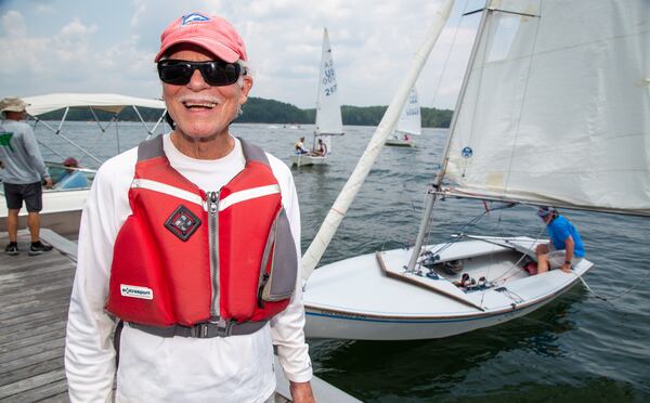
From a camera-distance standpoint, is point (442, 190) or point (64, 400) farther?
point (442, 190)

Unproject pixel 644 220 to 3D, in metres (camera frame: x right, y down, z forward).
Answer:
(12.63, 0.75, 15.68)

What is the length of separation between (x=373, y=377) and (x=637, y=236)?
41.2 feet

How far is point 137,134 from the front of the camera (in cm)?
7712

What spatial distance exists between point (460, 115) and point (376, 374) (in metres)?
4.04

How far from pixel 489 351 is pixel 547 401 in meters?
1.09

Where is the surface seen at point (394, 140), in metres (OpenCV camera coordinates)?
(8.52, -7.46, 48.28)

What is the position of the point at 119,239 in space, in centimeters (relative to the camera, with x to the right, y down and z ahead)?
(-63, 12, 121)

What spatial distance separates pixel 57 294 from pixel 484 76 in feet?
20.4

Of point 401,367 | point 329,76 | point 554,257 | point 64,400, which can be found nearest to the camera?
point 64,400

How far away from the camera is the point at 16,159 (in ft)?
16.5

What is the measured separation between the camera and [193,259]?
1296 mm

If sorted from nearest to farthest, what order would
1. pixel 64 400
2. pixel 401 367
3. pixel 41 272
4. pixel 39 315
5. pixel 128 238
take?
pixel 128 238 < pixel 64 400 < pixel 39 315 < pixel 41 272 < pixel 401 367

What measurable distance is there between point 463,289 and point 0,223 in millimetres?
7629

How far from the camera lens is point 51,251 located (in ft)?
17.9

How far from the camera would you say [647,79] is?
198 inches

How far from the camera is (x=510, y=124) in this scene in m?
5.92

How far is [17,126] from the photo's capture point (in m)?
4.87

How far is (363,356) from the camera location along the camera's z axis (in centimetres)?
579

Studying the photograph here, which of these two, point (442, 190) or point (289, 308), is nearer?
point (289, 308)

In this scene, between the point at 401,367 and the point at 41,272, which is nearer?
the point at 41,272

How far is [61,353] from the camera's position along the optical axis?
3.18 meters

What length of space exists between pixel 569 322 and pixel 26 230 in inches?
381
